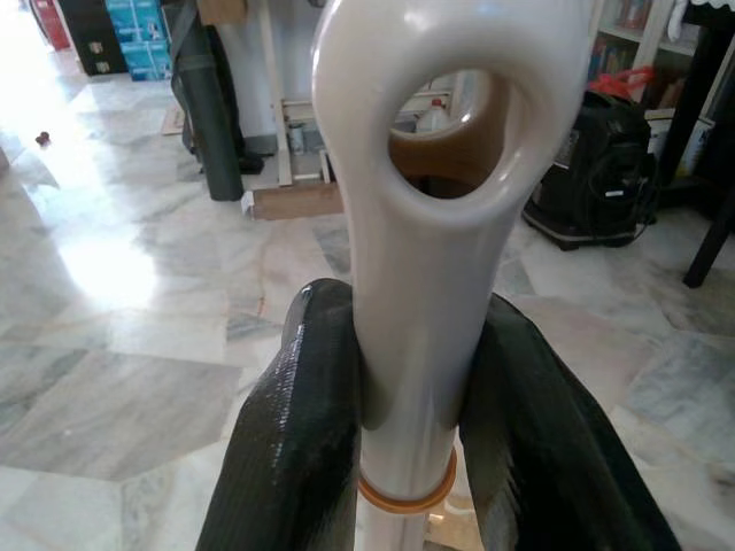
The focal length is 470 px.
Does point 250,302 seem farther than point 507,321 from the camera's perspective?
Yes

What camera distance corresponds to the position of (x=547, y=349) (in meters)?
0.073

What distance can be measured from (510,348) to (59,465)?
3.505 feet

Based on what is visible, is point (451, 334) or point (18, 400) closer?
point (451, 334)

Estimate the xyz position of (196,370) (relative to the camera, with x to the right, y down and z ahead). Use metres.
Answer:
(-0.396, 0.218, 1.052)

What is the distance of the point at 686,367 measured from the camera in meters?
1.041

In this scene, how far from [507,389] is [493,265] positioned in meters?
0.018

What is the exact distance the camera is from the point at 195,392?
3.286 ft

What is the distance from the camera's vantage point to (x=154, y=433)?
3.034 feet

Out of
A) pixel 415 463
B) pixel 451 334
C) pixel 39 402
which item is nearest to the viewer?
pixel 451 334

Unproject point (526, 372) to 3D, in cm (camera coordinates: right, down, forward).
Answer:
(2.2, 1.4, 6.7)

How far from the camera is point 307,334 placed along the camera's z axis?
71 millimetres

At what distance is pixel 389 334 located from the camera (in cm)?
6.9

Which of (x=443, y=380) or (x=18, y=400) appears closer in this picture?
(x=443, y=380)

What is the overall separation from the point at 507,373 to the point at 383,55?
1.82 inches

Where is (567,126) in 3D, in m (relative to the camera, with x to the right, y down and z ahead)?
(0.025, -0.019, 0.061)

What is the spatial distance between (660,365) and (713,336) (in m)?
0.194

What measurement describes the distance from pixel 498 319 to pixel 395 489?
0.047 m

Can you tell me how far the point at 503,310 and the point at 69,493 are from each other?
40.17 inches

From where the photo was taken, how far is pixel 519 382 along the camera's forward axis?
0.066 m

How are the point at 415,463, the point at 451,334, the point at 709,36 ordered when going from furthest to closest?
the point at 709,36 > the point at 415,463 > the point at 451,334

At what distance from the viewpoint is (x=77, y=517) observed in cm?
80.6

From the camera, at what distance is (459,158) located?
0.067 metres
